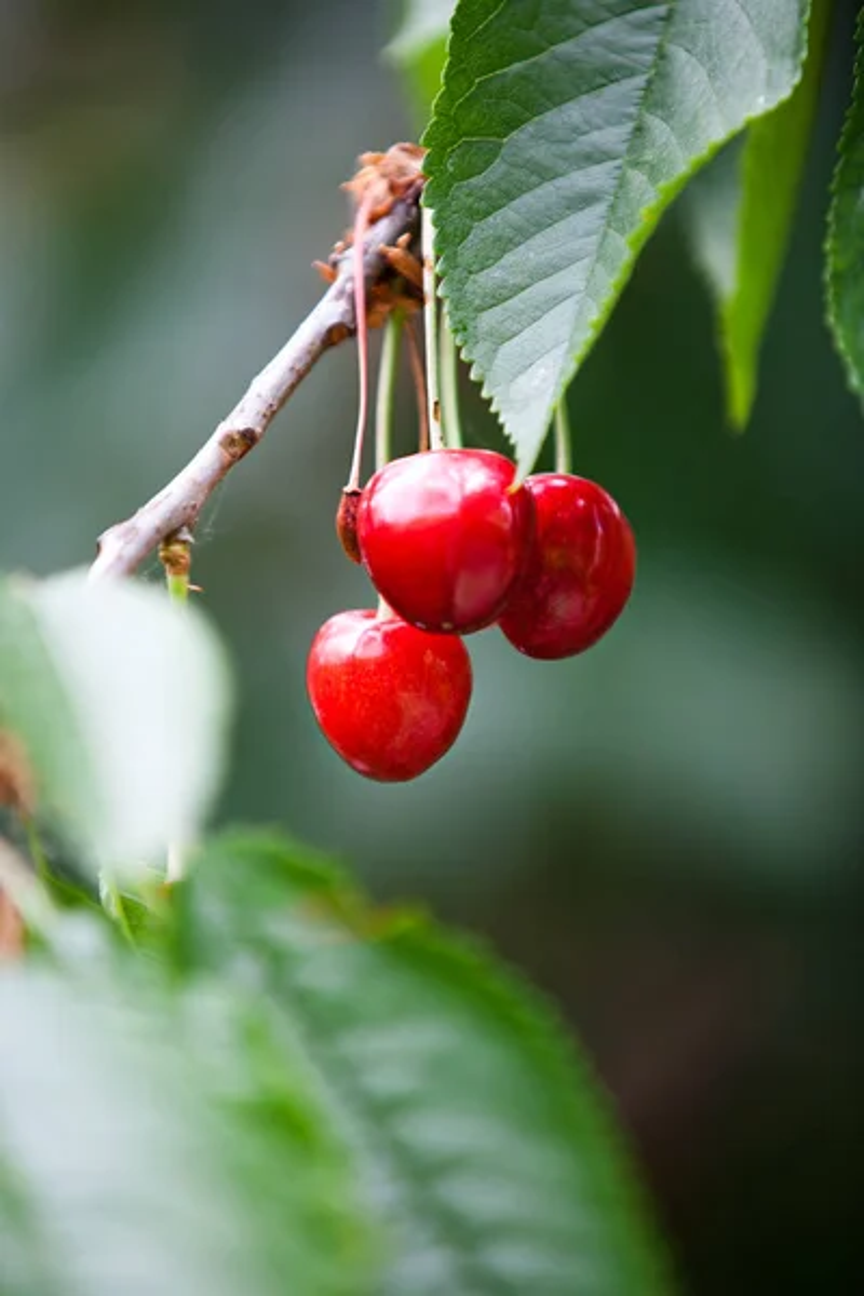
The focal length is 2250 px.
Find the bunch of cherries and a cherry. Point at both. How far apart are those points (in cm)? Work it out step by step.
Bunch of cherries: at (454, 592), depth: about 27.8 cm
Cherry: at (446, 536), depth: about 27.8 cm
Gap across the image: about 0.7 cm
Depth gap = 27.8 - 27.8 = 0.0 cm
Distance = sqrt(gap across the image^2 + depth gap^2) = sqrt(0.7^2 + 0.0^2) = 0.7 cm
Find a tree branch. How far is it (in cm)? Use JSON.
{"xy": [255, 402], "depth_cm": 28.0}
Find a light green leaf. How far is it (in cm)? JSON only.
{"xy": [430, 1083], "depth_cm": 22.4}
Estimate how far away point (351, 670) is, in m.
0.302
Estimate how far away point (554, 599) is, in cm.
30.2
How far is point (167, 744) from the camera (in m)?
0.219
